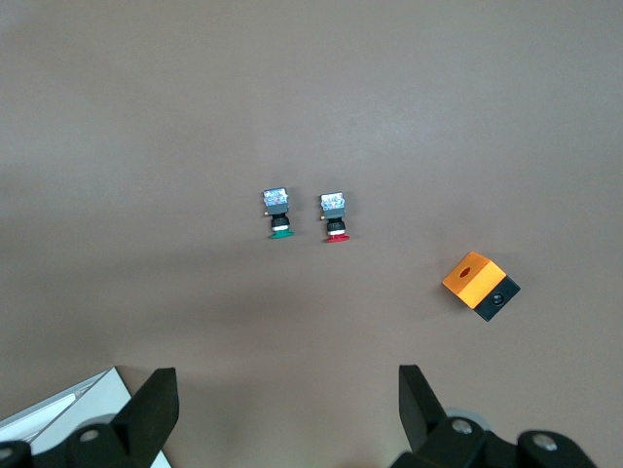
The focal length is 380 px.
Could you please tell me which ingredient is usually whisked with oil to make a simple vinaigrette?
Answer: Vinegar
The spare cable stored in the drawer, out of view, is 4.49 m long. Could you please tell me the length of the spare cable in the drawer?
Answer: 4.49 m
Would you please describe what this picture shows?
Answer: Two small push-button-like parts, one with a green end and one with a red end, lie on a plain greyish surface near an orange and black block, with black gripper fingers and part of a white object at the bottom edge.
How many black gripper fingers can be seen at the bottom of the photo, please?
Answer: There are two black gripper fingers.
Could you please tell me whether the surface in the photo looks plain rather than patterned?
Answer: Yes, the surface looks plain.
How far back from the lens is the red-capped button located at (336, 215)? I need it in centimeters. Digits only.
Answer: 59.3
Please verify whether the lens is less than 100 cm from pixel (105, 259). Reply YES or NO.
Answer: YES
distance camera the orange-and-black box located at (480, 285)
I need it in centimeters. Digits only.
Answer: 55.6
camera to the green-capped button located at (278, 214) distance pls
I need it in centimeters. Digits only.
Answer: 60.1
